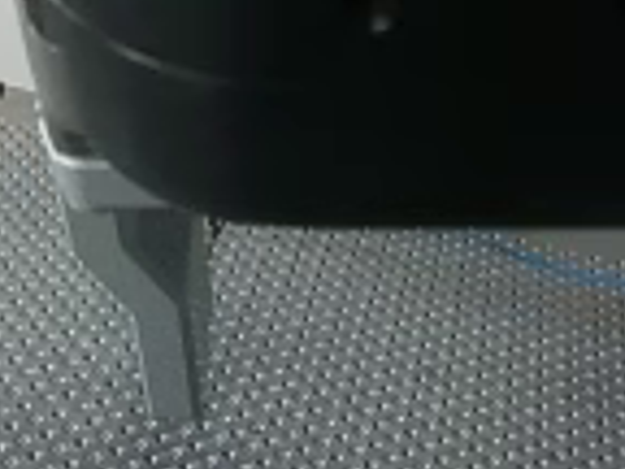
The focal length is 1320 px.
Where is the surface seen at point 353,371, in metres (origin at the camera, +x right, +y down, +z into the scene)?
(0.026, 0.087, 0.832)

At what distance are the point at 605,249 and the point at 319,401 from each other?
0.344 m

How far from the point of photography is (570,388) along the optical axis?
0.855m

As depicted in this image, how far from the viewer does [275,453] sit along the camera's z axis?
2.445 ft

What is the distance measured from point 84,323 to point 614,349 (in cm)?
36.2

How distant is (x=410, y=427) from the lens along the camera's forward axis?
79.0cm

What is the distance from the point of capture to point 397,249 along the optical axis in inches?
38.55

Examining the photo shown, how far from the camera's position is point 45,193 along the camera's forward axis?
37.83 inches

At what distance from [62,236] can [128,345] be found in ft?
0.444

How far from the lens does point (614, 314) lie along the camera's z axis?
3.123 ft

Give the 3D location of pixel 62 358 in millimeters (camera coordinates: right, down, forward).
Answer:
(-150, 74, 791)

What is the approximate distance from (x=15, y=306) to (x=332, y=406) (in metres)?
0.209

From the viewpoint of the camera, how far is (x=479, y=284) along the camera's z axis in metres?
0.957

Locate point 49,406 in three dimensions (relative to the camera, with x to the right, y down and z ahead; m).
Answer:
(-0.149, 0.098, 0.747)

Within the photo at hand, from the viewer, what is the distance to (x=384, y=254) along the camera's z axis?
38.23 inches

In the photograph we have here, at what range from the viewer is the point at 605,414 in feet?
2.749
